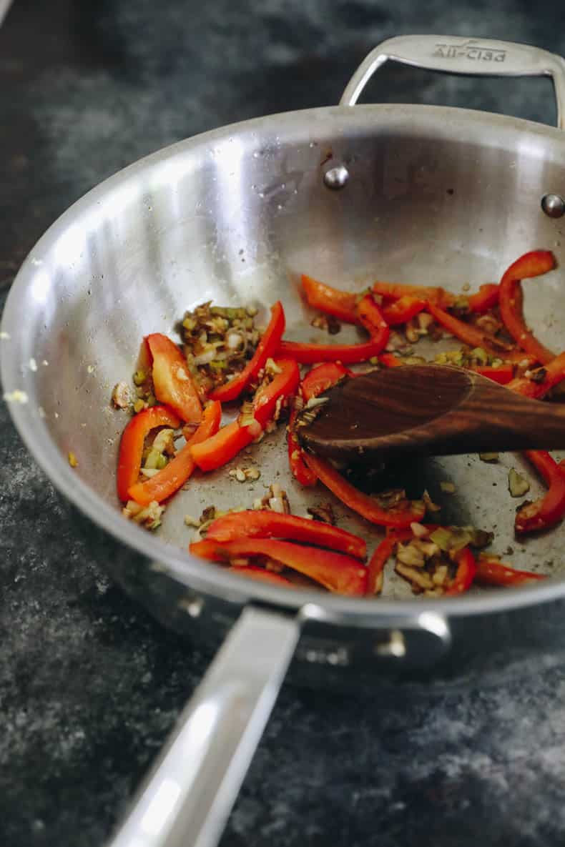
<question>Does the red bell pepper slice at (295, 560) lie farther from the camera than the spot at pixel (124, 342)?
a. Yes b. No</question>
<answer>b.</answer>
<question>What's the depth of the spot at pixel (315, 194) in this frame?
a. 158.4 centimetres b. 110.1 centimetres c. 76.5 centimetres d. 53.2 centimetres</question>
<answer>c.</answer>
<question>Where along the depth axis is the spot at pixel (311, 229), counting from the camera?
a. 77.6 centimetres b. 51.7 centimetres c. 34.5 centimetres d. 23.0 centimetres</question>
<answer>a.</answer>
